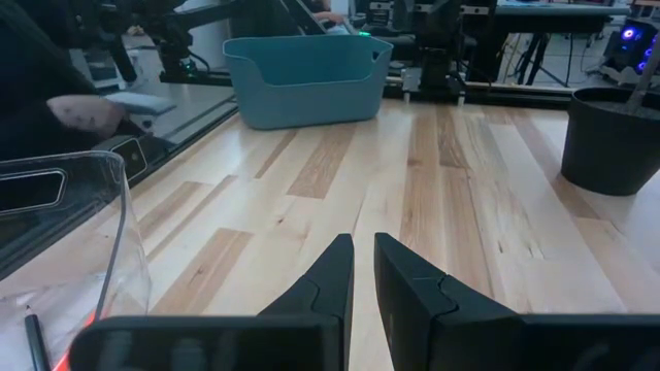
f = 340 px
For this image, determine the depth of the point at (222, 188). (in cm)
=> 40.4
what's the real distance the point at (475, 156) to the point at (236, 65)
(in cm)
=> 37.0
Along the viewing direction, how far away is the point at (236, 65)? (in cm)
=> 48.7
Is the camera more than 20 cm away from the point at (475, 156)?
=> yep
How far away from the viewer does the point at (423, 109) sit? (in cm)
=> 64.5
